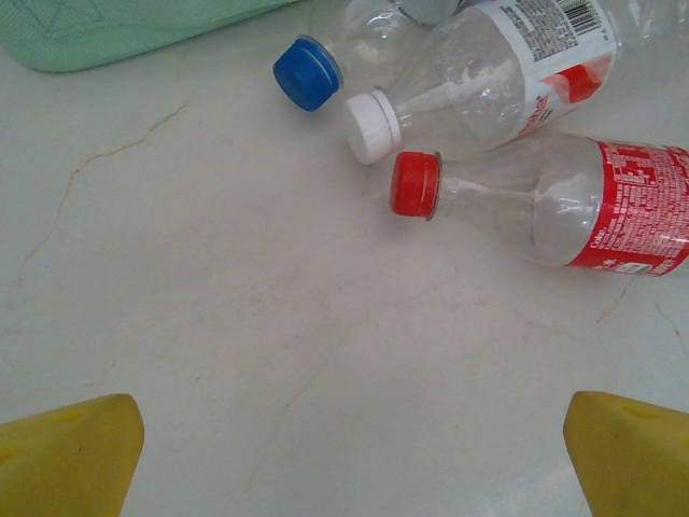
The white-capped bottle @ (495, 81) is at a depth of 0.19 metres.
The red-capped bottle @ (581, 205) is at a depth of 0.18 metres.
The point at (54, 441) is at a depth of 0.07 metres.
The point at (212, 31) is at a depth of 0.24 metres.
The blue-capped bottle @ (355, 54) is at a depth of 0.23 metres.
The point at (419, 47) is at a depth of 0.20 metres.
